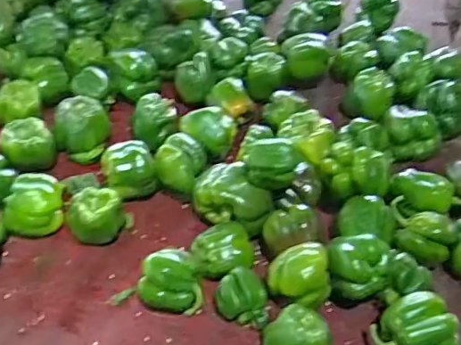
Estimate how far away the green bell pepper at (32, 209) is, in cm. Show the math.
Opposite edges: (32, 173), (32, 238)
Physical span: about 8.5 cm
Span in the image = 238 - 173 = 65 px
Focal length: about 520 px
Distance = focal length * physical span / span in the image = 520 * 8.5 / 65 = 68.0 cm
